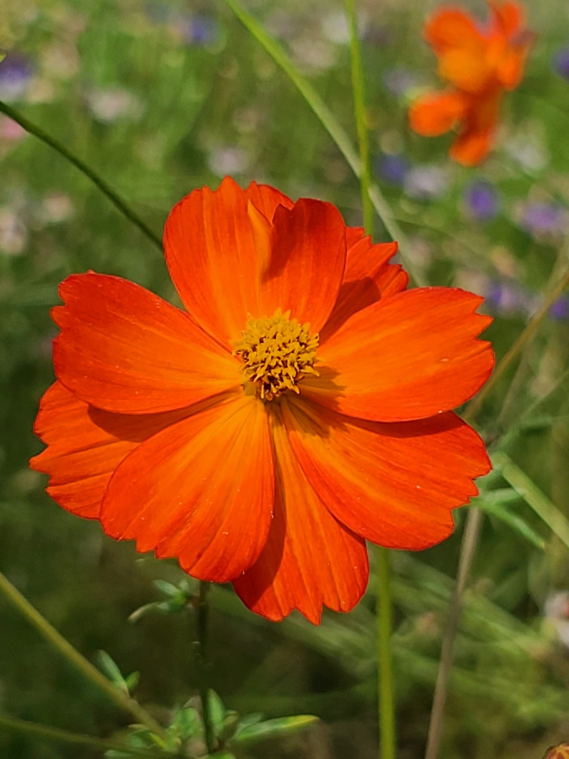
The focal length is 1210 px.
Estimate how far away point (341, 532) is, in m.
0.159
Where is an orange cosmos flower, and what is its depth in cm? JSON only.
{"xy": [266, 401], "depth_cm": 17.2}
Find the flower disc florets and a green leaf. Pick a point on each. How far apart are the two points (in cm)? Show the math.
Flower disc florets: at (277, 353), depth: about 16.7 cm
Green leaf: at (273, 728), depth: about 16.8 cm
Difference in the image plane: about 5.2 cm
Depth difference = 16.8 - 16.7 = 0.1 cm
Straight-line distance = sqrt(difference in the image plane^2 + depth difference^2) = sqrt(5.2^2 + 0.1^2) = 5.2 cm
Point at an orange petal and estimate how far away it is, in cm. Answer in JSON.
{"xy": [303, 551], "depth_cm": 15.9}
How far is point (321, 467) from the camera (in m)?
0.166
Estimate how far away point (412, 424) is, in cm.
16.4
